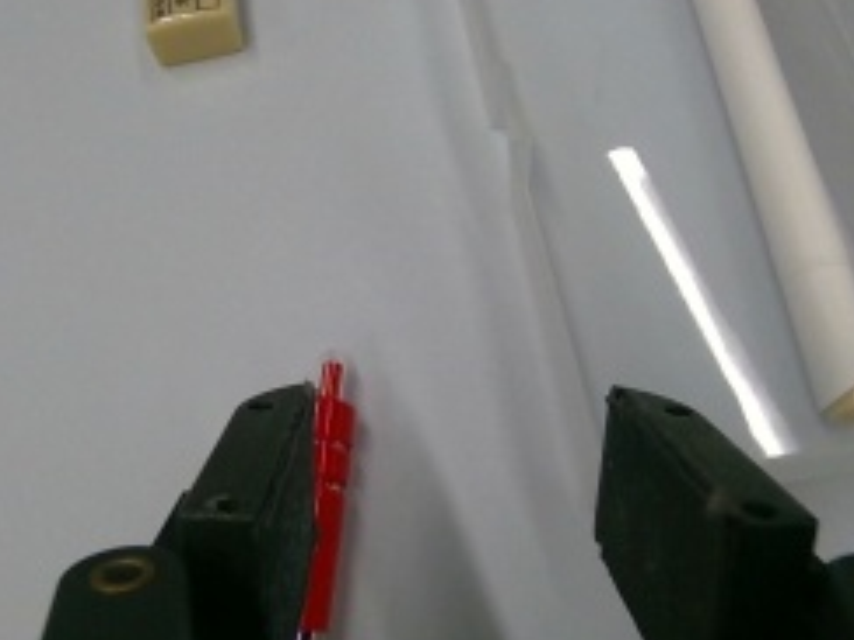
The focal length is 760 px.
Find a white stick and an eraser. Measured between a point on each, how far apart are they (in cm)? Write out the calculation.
White stick: pixel (796, 204), depth ≈ 14.9 cm
Eraser: pixel (197, 33), depth ≈ 19.0 cm
Offset in the image plane ≈ 13.8 cm
Depth offset = 19.0 - 14.9 = 4.1 cm
Distance = √(offset in the image plane² + depth offset²) = √(13.8² + 4.1²) = 14.4 cm
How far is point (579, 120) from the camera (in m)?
0.18
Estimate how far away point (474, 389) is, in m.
0.15
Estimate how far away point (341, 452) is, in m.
0.14
